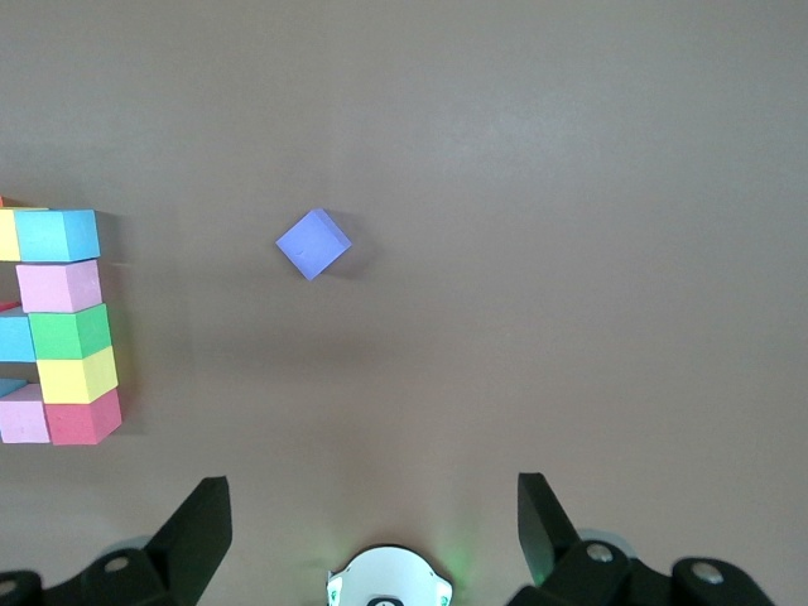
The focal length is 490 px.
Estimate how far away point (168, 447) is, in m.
0.705
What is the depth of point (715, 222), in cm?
60.9
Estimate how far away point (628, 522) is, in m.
0.712
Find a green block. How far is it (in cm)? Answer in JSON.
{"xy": [63, 335], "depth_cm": 60.2}
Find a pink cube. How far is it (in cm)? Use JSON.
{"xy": [54, 287], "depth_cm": 58.9}
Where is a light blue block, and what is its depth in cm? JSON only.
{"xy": [312, 245], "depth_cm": 57.1}
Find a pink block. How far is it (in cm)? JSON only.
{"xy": [77, 423], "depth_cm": 63.1}
